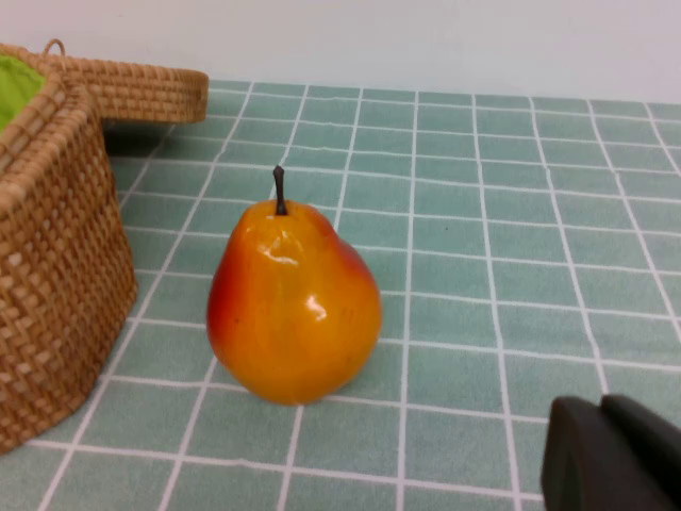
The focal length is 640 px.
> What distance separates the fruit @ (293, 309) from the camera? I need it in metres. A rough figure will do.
0.28 metres
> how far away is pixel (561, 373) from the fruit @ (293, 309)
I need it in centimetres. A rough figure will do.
16 centimetres
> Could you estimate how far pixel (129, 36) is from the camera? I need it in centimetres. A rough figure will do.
57 centimetres
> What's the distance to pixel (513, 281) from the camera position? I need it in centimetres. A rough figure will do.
41 centimetres
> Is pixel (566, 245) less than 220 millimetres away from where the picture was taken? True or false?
False
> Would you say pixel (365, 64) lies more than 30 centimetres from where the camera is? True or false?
True
